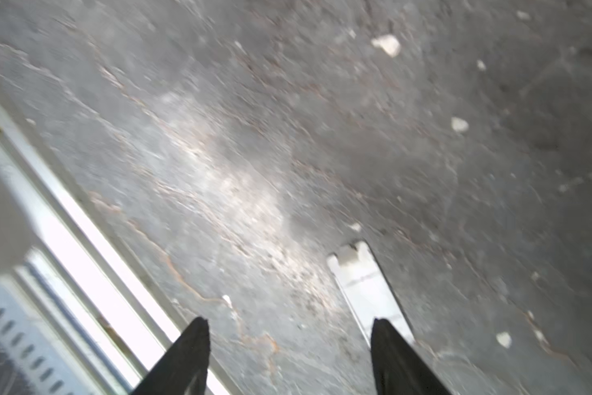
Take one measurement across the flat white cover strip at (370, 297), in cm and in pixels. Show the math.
Real size ~ 2.6 cm
Endpoints: (349, 308), (390, 287)
Size in the image = sqrt((390 - 349)**2 + (308 - 287)**2) = 46 px
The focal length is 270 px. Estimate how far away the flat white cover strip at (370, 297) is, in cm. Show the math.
Distance = focal length * real size / size in the image = 270 * 2.6 / 46 = 15.3 cm
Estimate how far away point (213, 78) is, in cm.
15.4
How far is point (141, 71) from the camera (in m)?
0.160
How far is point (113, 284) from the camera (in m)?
0.185
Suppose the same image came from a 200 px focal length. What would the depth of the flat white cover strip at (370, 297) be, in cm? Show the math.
Distance = focal length * real size / size in the image = 200 * 2.6 / 46 = 11.3 cm
